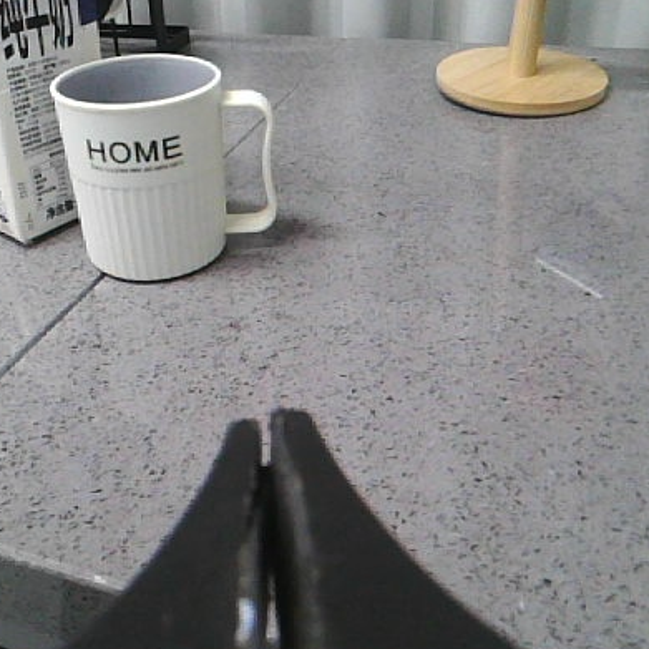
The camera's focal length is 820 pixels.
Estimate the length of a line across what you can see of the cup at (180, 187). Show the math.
Real span: about 11.5 cm
Edge pixels: (151, 54), (198, 269)
Span in pixels = sqrt((198 - 151)^2 + (269 - 54)^2) = 220 px
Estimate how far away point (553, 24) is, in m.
0.760
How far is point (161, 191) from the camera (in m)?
0.391
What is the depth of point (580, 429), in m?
0.314
